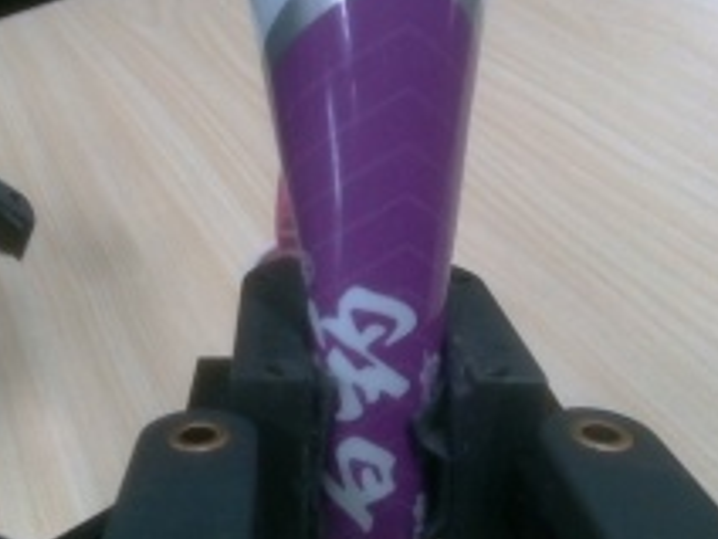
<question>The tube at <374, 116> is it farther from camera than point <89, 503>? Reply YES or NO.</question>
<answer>NO</answer>
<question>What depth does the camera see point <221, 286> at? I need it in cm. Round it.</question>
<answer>The z-distance from the camera to point <221, 286> is 28 centimeters.</answer>
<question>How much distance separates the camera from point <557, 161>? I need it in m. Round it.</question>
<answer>Point <557, 161> appears at a camera distance of 0.32 meters.</answer>
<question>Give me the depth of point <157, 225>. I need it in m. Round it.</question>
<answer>The depth of point <157, 225> is 0.30 meters.</answer>
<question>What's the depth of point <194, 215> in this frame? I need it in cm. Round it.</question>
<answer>Point <194, 215> appears at a camera distance of 31 centimeters.</answer>
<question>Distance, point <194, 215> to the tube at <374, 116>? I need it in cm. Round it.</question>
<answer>The vector from point <194, 215> to the tube at <374, 116> has a length of 24 centimeters.</answer>
